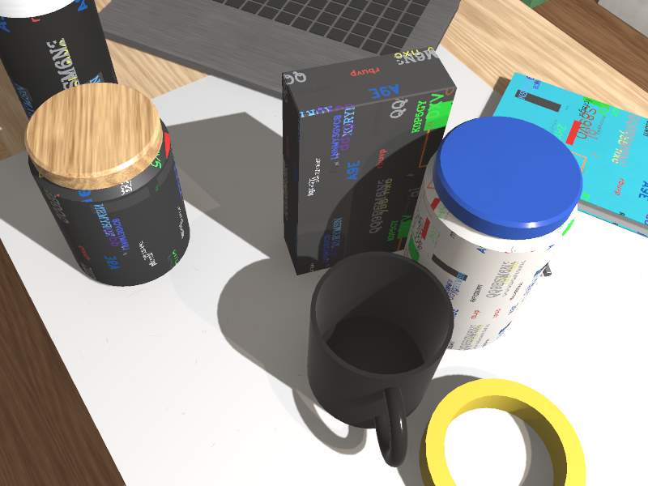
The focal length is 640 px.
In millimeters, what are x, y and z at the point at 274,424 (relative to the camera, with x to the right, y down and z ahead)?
(-33, 120, 424)

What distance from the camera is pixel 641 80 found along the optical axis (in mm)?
1806

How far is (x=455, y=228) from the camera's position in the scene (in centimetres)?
35.4

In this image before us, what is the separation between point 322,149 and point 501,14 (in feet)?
1.35

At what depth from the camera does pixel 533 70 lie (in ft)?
2.09

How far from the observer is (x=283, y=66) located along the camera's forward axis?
0.60m

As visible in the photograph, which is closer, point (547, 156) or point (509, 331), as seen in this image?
point (547, 156)

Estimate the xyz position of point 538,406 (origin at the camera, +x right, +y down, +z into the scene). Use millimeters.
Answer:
(139, 106, 414)

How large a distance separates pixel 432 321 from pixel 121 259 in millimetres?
216

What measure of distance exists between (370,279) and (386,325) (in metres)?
0.06

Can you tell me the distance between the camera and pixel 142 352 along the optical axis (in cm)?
44.8

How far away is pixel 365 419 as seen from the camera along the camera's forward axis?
1.348ft

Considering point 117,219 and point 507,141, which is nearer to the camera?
point 507,141

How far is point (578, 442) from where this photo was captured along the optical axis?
40.1 cm

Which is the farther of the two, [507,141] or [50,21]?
[50,21]

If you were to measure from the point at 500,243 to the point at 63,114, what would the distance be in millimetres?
276

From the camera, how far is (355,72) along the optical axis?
0.37m

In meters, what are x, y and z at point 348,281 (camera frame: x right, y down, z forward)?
(0.016, 0.025, 0.419)

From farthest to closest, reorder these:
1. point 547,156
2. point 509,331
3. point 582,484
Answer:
point 509,331, point 582,484, point 547,156

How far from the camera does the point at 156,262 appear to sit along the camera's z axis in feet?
1.51

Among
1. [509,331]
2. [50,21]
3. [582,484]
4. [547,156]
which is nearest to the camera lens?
[547,156]

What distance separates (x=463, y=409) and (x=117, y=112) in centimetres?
29.6

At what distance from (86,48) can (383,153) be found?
23.1 centimetres
